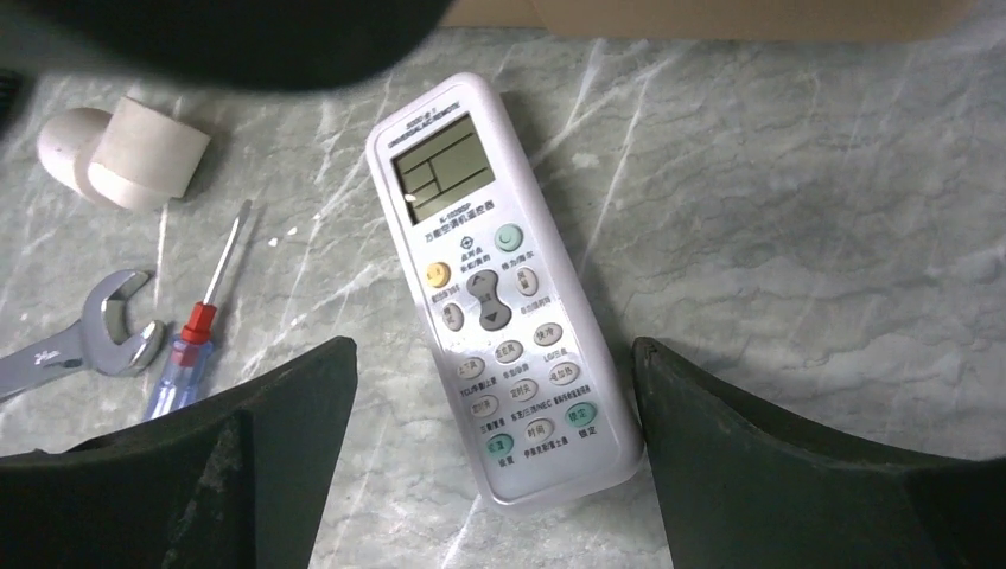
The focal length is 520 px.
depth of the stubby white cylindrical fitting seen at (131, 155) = 20 centimeters
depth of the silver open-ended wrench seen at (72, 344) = 24 centimeters
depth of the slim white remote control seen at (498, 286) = 15 centimeters
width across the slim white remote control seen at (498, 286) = 5 centimeters
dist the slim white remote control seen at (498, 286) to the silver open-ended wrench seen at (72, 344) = 23 centimeters
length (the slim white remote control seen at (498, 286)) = 13 centimeters
